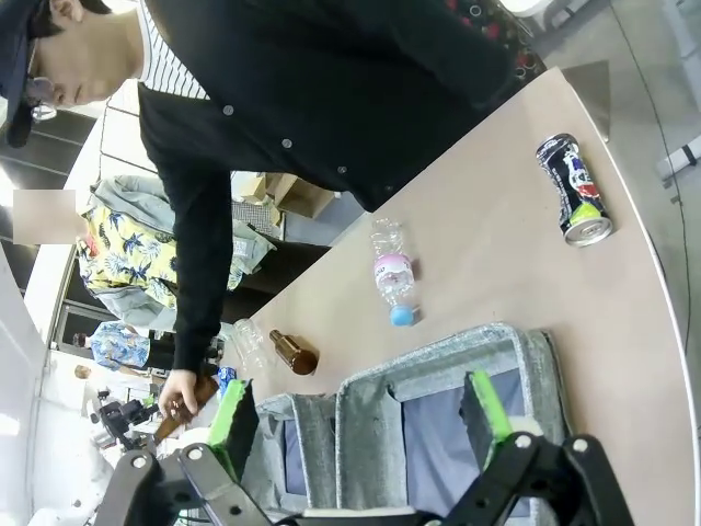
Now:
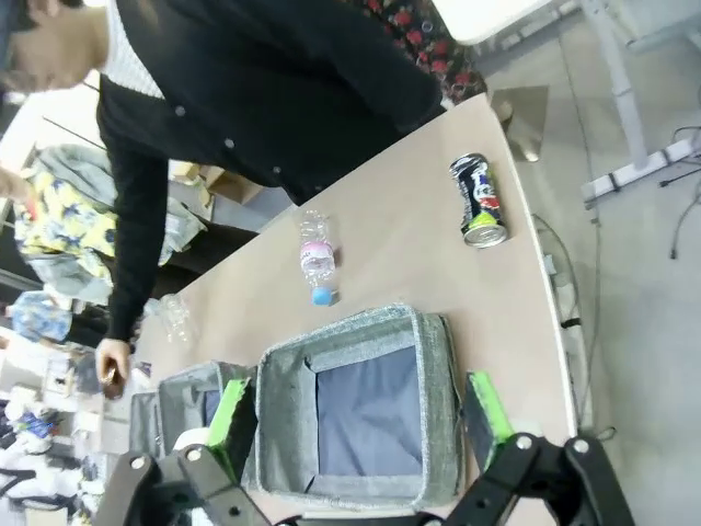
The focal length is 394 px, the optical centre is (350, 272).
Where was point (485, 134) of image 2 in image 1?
[568, 110]
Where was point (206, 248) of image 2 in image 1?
[278, 268]
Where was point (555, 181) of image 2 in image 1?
[632, 160]
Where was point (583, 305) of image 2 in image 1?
[673, 293]
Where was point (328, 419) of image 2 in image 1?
[416, 453]
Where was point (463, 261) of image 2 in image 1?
[564, 263]
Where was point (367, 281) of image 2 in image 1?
[453, 294]
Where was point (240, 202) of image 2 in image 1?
[311, 216]
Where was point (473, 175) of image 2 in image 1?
[565, 160]
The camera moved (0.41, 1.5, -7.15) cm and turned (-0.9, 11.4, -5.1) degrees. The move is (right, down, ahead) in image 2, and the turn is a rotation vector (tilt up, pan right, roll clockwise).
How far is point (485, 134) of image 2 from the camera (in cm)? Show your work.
In image 1: (568, 110)
Lens distortion: too large to triangulate
Depth: about 51.0 cm
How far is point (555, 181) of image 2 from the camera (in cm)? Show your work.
In image 1: (632, 160)
Lens distortion: too large to triangulate
Depth: about 132.6 cm
